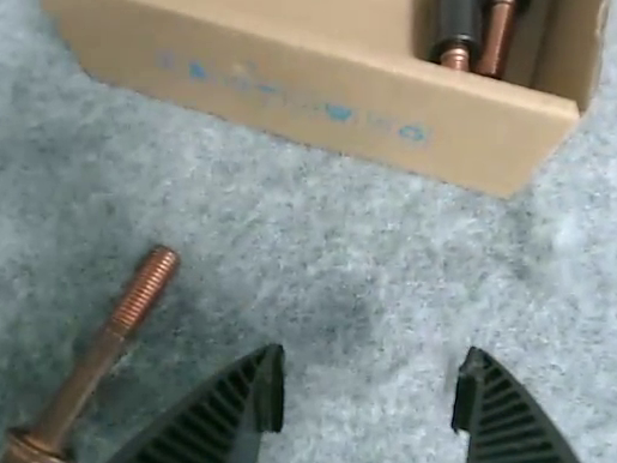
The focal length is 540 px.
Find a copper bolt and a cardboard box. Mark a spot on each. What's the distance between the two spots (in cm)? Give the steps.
Copper bolt: pixel (90, 368), depth ≈ 15.5 cm
Cardboard box: pixel (288, 80), depth ≈ 15.3 cm
Offset in the image plane ≈ 10.0 cm
Depth offset = 15.5 - 15.3 = 0.2 cm
Straight-line distance = √(offset in the image plane² + depth offset²) = √(10.0² + 0.2²) = 10.0 cm
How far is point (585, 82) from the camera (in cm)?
14.1
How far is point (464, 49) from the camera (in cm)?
18.2
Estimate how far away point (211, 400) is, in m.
0.11
